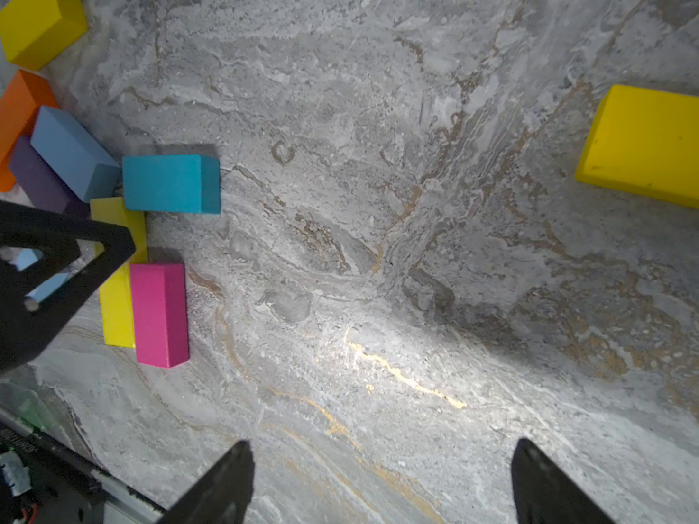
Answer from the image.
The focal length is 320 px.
To point right at the purple block near <50, 194>, I need to shift 226 millimetres to the left and 39 millimetres up.
The straight-line distance between the gripper tips and the long yellow block near <107, 208> is 222 millimetres.
The along-axis distance from the fingertips to the purple block near <50, 194> works out to 149 millimetres.
